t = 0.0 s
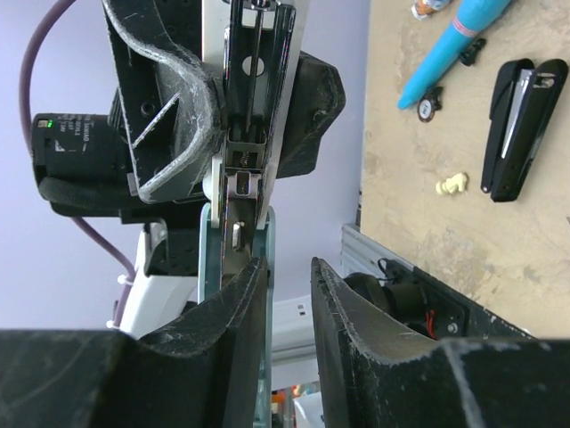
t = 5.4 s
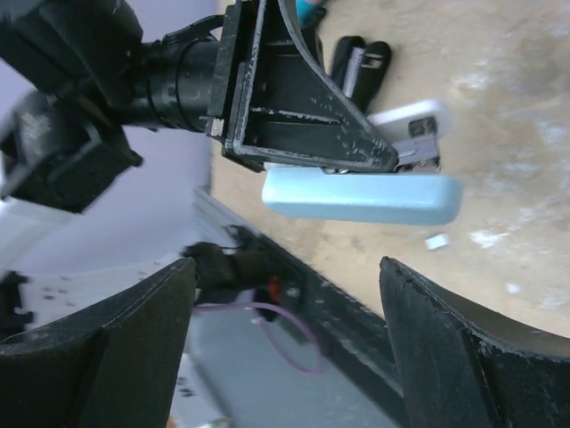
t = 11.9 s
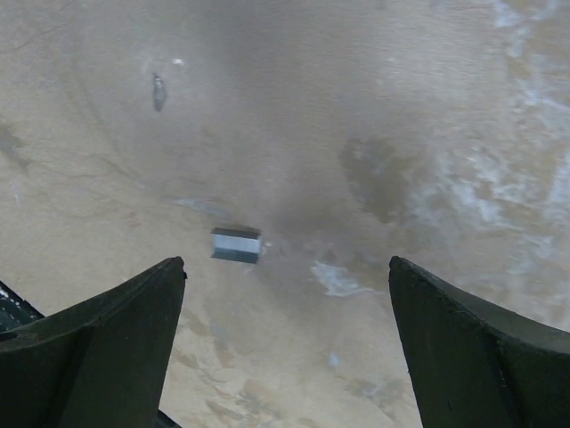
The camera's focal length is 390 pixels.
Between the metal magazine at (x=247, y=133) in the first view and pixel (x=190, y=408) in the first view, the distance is 3.3 inches.
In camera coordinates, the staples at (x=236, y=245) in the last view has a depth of 6.9 inches.
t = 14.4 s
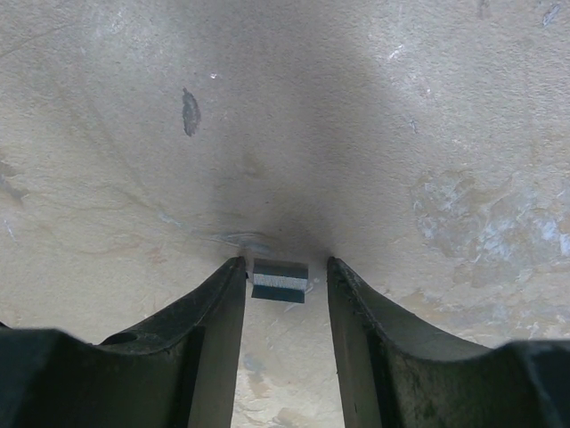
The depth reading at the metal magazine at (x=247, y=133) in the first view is 4.8 inches.
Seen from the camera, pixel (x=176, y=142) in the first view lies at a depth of 6.1 inches.
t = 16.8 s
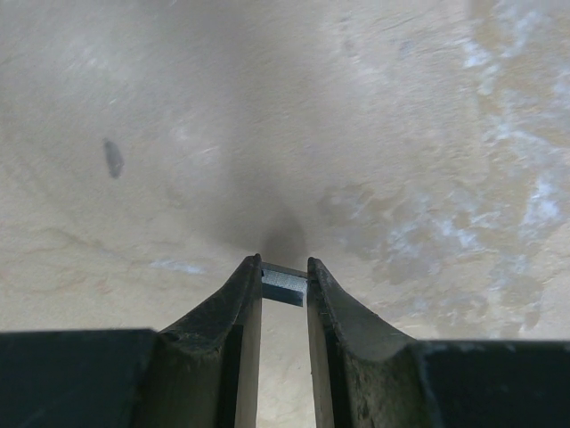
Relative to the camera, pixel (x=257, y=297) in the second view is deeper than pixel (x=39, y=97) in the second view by 14.6 inches.
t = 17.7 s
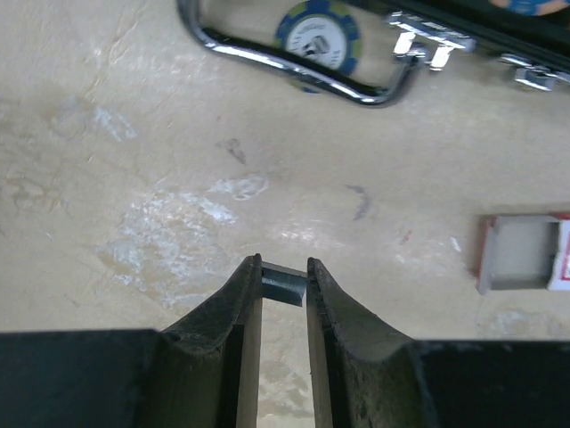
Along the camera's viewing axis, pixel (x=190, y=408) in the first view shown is 2.1 inches out.
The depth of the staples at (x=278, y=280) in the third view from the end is 6.0 inches.
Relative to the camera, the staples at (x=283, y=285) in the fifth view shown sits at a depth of 6.1 inches.
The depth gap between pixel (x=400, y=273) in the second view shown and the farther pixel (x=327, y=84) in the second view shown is 3.1 inches.
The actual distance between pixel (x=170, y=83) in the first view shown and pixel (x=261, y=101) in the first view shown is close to 2.2 inches.
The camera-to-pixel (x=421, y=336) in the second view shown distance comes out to 4.0 inches.
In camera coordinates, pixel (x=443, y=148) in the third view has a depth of 5.9 inches.
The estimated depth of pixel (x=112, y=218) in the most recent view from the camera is 8.8 inches.
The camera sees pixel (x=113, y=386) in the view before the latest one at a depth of 1.2 inches.
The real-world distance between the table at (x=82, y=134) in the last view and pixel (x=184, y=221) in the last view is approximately 2.8 inches.
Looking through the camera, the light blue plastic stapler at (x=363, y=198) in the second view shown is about 7.4 inches away.
